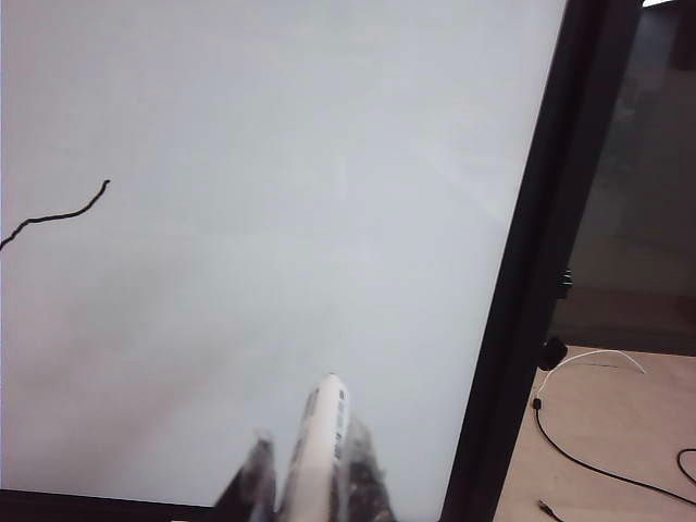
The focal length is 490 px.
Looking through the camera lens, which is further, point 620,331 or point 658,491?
point 620,331

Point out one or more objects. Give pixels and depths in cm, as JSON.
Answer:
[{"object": "pen", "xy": [318, 446], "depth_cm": 10.3}]

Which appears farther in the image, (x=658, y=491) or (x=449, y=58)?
(x=658, y=491)

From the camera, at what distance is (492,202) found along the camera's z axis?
30.4 centimetres

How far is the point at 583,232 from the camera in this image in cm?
196.2

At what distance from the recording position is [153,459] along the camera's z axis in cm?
36.4

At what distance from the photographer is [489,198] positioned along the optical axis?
0.303 metres

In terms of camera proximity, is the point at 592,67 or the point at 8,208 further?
the point at 8,208

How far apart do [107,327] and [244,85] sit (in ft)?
0.604

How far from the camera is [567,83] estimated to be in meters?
0.274

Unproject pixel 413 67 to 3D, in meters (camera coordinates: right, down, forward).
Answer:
(0.033, -0.106, 0.276)

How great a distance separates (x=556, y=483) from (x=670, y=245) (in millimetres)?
1145

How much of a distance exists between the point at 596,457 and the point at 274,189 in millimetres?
1556

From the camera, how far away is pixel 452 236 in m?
0.311

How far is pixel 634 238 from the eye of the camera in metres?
1.968

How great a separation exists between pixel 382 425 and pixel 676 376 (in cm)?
213.8

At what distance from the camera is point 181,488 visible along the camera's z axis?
0.373 metres

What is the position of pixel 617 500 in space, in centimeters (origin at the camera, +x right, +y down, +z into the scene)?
(70.6, 64.8, 133.1)
